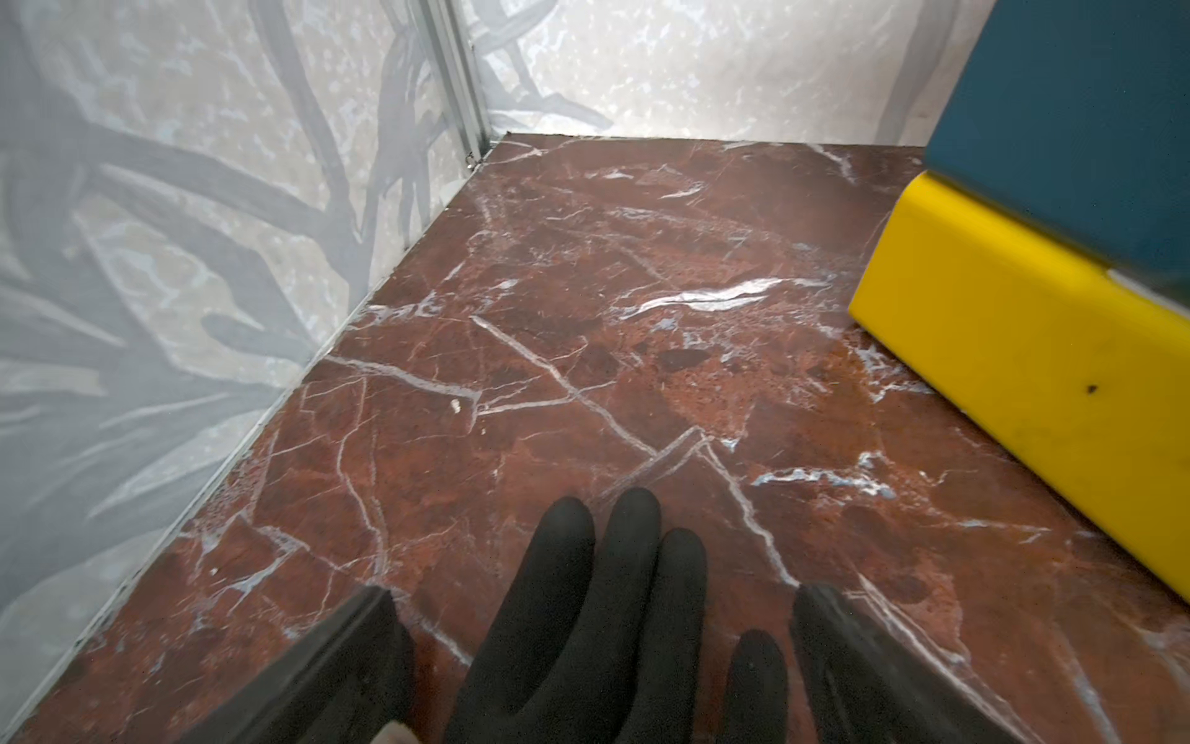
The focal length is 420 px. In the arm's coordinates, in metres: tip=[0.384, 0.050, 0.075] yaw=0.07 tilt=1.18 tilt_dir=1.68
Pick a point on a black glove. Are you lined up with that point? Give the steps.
Black glove: pixel (617, 580)
Where the gripper would land if lowered vertically: (605, 645)
Offset right in the image ≈ 0.004 m
Offset up in the image ≈ 0.018 m
Image right, in the arm's axes = (cos(yaw), sin(yaw)) = (cos(0.07), sin(0.07)) = (0.998, 0.070)
Image up, in the arm's axes = (-sin(yaw), cos(yaw)) = (-0.070, 0.998)
Move = offset right × image right + offset up × image up = 0.004 × (0.998, 0.070) + 0.018 × (-0.070, 0.998) = (0.003, 0.018) m
New position = tip + move = (0.384, 0.050) + (0.003, 0.018) = (0.387, 0.068) m
Distance to move = √(0.003² + 0.018²) = 0.018 m
Lined up (within 0.02 m)? 0.018 < 0.02, so yes
